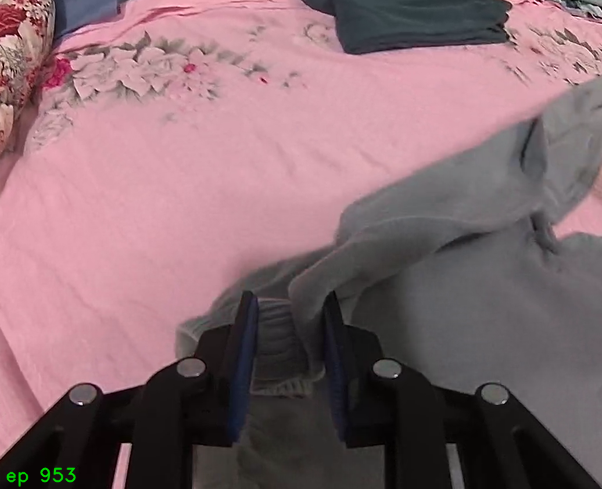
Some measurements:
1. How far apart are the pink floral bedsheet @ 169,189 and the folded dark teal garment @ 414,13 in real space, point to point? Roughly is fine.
349 mm
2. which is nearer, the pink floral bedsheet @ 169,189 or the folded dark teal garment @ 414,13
The pink floral bedsheet
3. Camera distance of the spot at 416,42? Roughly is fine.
338 mm
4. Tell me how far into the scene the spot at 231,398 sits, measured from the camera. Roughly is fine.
75 mm
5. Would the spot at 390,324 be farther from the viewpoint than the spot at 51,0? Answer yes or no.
No
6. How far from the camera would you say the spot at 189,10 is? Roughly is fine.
394 mm
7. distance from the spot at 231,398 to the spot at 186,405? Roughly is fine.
10 mm
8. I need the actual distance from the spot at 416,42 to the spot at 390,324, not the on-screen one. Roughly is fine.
319 mm
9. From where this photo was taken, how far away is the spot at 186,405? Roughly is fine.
70 mm
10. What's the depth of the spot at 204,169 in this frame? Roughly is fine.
251 mm
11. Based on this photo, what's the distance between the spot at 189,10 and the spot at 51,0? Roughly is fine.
211 mm
